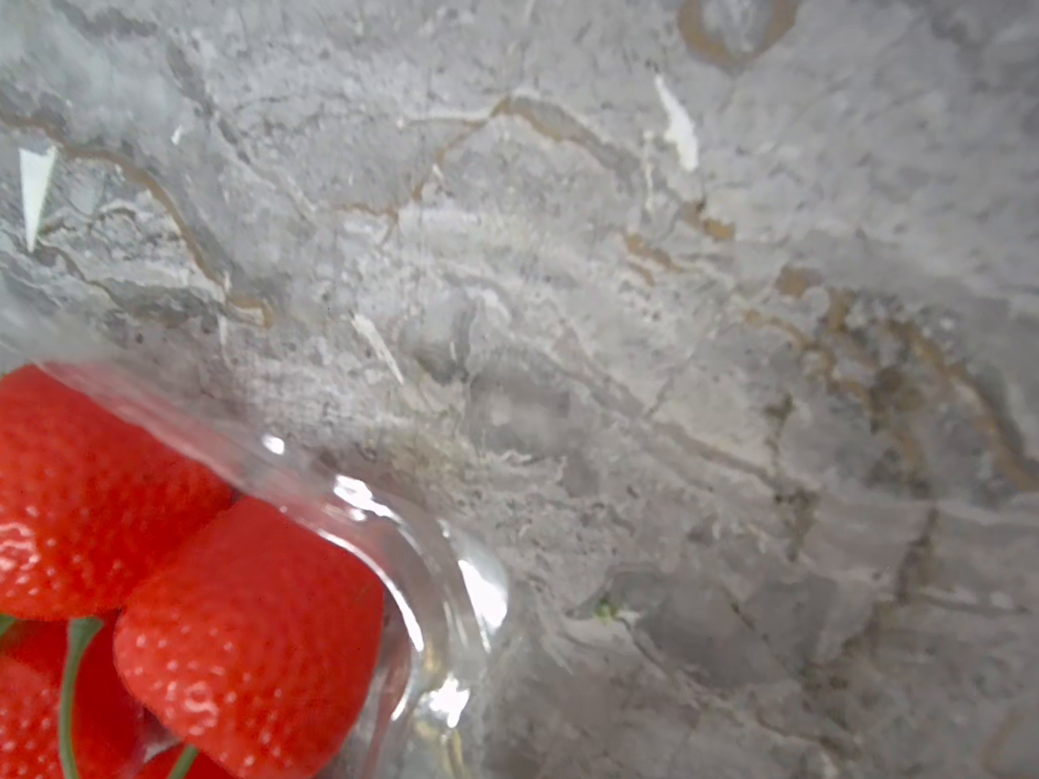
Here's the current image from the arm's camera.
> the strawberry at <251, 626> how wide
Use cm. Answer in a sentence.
It's about 4.0 cm across.
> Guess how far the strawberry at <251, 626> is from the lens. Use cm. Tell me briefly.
Approximately 9.6 cm.
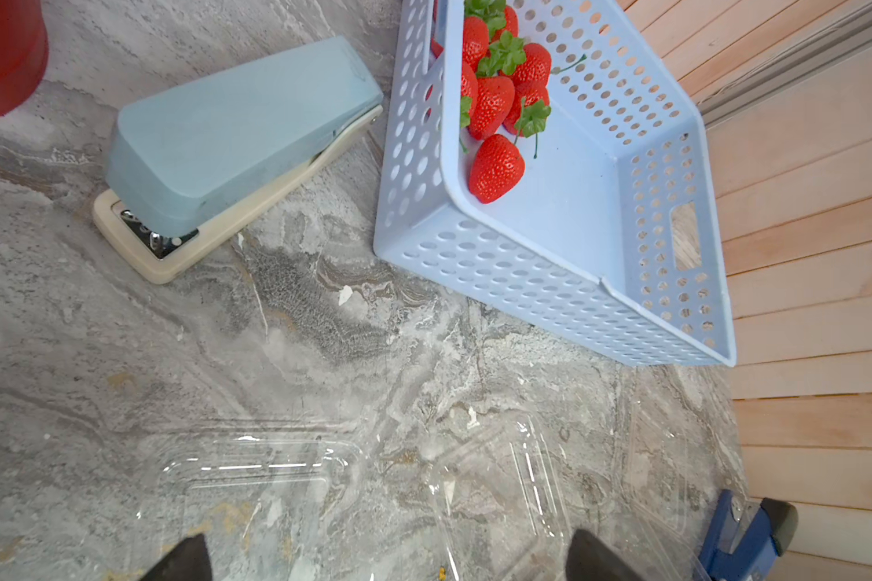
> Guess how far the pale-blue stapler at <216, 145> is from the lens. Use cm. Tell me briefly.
Approximately 13.3 cm.
